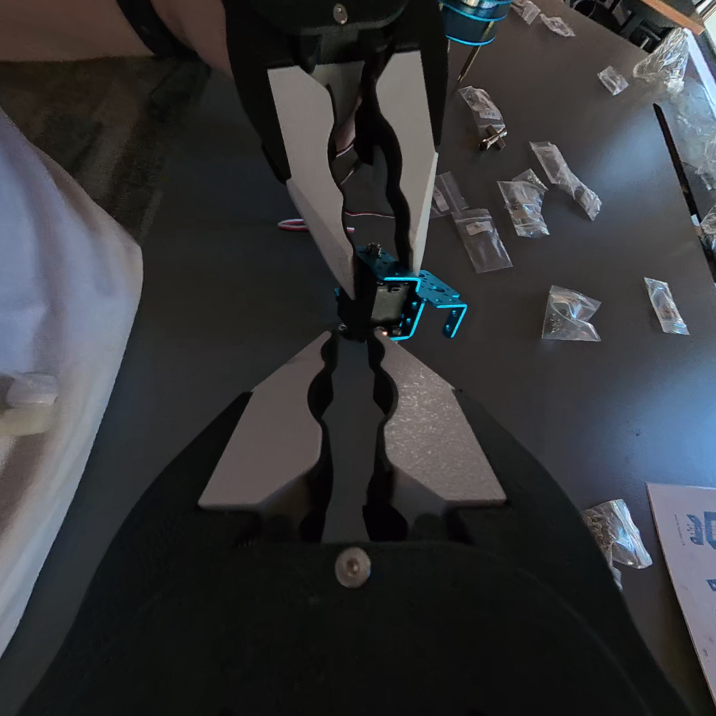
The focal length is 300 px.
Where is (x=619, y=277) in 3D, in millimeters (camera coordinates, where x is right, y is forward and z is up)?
(273, 313, 84)

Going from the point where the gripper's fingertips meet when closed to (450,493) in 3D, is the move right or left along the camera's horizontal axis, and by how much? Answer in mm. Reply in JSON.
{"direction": "right", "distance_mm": 22}

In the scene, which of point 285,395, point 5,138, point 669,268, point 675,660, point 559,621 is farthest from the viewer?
point 669,268

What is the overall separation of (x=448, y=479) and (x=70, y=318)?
0.154m

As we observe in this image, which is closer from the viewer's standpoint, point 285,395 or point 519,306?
point 285,395

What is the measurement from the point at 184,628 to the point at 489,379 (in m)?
0.224

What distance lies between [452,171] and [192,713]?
0.349 metres

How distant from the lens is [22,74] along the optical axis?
1262 millimetres

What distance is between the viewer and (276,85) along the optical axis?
0.127 m

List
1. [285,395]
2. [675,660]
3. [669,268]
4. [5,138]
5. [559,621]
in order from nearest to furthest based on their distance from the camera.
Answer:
[559,621], [285,395], [5,138], [675,660], [669,268]

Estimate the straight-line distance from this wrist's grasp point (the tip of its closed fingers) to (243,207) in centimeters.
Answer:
13.3

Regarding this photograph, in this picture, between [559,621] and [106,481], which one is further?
[106,481]

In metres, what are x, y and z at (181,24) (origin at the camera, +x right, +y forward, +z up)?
(-0.098, 0.167, 0.186)

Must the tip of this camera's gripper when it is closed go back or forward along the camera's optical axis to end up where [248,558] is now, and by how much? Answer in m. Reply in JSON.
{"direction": "back", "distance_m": 0.102}

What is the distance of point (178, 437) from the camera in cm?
15.8

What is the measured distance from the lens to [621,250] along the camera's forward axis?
328mm

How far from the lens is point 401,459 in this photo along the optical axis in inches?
2.88

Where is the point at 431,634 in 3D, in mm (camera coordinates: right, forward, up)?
(11, 43, -40)

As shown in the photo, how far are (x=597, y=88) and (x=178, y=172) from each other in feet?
1.901

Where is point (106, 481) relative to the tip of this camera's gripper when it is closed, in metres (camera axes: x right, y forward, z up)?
(-0.119, -0.009, -0.072)

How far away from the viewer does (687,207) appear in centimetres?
40.3

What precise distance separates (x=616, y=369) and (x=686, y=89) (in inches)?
24.21

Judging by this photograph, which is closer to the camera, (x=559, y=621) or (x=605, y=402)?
(x=559, y=621)

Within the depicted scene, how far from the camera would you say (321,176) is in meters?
0.139

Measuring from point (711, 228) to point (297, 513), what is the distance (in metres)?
0.607

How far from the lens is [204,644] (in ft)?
0.138

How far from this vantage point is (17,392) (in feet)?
0.330
